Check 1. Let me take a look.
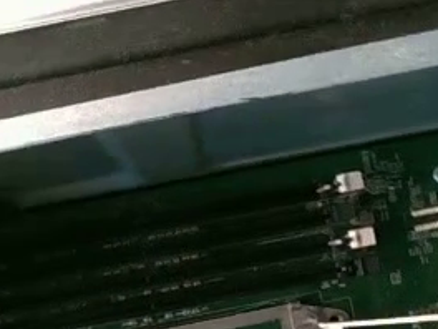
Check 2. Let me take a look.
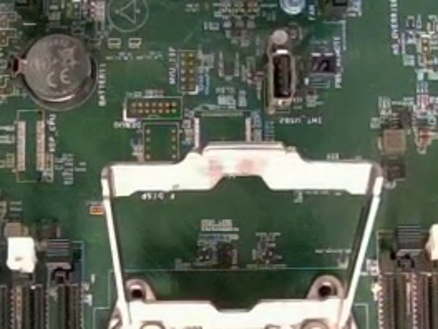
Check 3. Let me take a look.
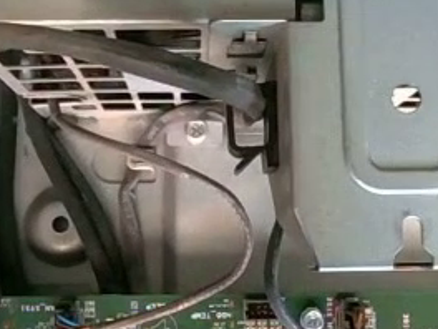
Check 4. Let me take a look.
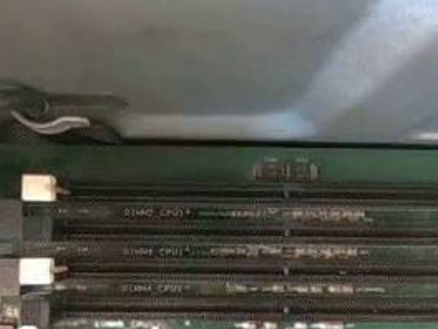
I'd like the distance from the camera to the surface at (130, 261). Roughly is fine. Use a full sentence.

The surface at (130, 261) has a depth from the camera of 0.18 m.

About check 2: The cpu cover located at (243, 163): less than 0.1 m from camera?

nope

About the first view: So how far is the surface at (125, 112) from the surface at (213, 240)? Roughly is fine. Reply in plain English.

Straight-line distance, the surface at (125, 112) to the surface at (213, 240): 0.15 m.

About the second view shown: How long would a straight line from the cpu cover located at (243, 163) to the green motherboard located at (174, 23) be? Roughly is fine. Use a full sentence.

The real-world distance between the cpu cover located at (243, 163) and the green motherboard located at (174, 23) is approximately 0.08 m.

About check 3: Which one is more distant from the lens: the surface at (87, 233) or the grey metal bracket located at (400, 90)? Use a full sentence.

For the surface at (87, 233) versus the grey metal bracket located at (400, 90), the deeper object is the surface at (87, 233).

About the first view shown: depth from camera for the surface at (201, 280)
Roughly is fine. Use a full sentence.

Measured from the camera, the surface at (201, 280) is 0.25 m away.

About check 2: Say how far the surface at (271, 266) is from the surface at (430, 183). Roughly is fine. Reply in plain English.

Straight-line distance, the surface at (271, 266) to the surface at (430, 183): 0.05 m.

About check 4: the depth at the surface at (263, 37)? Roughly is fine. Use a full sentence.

Along the camera's viewing axis, the surface at (263, 37) is 0.11 m out.

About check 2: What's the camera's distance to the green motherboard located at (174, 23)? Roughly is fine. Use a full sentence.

Measured from the camera, the green motherboard located at (174, 23) is 0.20 m away.

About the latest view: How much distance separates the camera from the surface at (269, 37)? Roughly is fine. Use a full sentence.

From where the picture was taken, the surface at (269, 37) is about 0.11 m away.

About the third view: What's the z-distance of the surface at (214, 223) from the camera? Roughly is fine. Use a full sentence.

The camera depth at the surface at (214, 223) is 0.23 m.

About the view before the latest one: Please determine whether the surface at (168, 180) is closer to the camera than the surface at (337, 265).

nope

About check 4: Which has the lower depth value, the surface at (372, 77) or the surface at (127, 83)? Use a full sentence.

Of the surface at (372, 77) and the surface at (127, 83), nearest the camera position is the surface at (372, 77).

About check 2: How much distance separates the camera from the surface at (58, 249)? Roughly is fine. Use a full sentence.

Seen from the camera, the surface at (58, 249) lies at a depth of 0.18 m.

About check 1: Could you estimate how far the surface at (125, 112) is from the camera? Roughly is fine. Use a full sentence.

Measured from the camera, the surface at (125, 112) is 0.11 m away.

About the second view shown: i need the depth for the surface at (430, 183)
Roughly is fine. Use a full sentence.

The estimated depth of the surface at (430, 183) from the camera is 0.20 m.

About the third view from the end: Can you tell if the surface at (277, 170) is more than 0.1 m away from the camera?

yep

